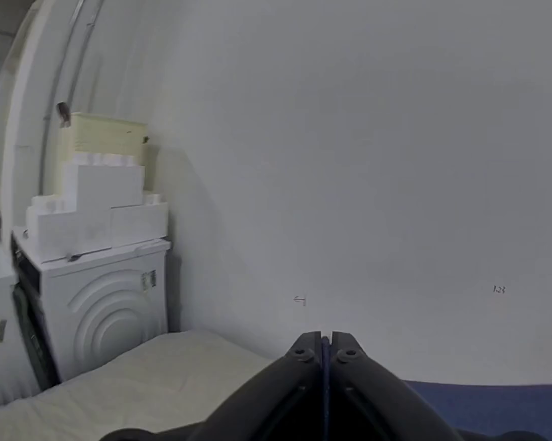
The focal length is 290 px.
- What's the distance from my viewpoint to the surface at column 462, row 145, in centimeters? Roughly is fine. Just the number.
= 69
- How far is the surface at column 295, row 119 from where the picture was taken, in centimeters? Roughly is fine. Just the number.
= 97
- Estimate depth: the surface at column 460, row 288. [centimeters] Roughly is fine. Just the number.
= 71
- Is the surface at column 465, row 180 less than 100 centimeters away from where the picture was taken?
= yes
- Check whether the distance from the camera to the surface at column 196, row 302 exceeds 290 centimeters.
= no
